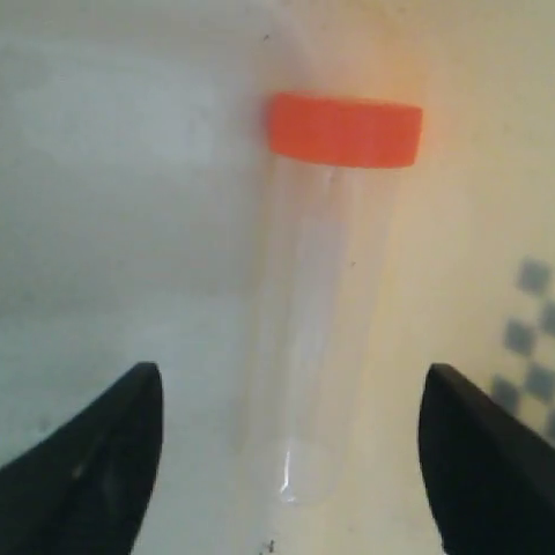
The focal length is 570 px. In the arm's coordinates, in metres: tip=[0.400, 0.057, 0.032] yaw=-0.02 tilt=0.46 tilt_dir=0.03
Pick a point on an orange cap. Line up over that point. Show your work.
Orange cap: pixel (317, 130)
Going straight down, the gripper lands at: (233, 329)
Gap right in the image ≈ 0.013 m
Gap up in the image ≈ 0.054 m
Image right, in the arm's axes = (cos(yaw), sin(yaw)) = (cos(-0.02), sin(-0.02)) = (1.000, -0.020)
Image up, in the arm's axes = (-sin(yaw), cos(yaw)) = (0.020, 1.000)
Move = gap right · image right + gap up · image up = 0.013 · (1.000, -0.020) + 0.054 · (0.020, 1.000) = (0.014, 0.054) m
New position = tip + move = (0.400, 0.057) + (0.014, 0.054) = (0.414, 0.111) m
Distance to move = √(0.014² + 0.054²) = 0.056 m
Lined up already (within 0.02 m)? 0.056 ≥ 0.02, so no
